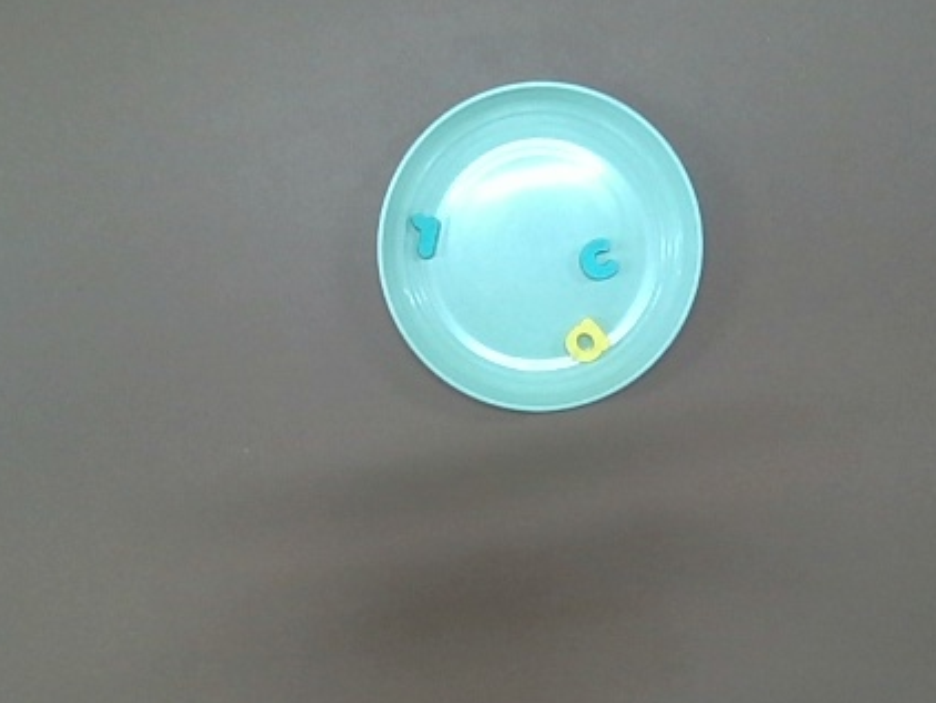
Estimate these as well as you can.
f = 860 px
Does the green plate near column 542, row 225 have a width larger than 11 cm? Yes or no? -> yes
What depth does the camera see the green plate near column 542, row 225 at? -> 21.2 in
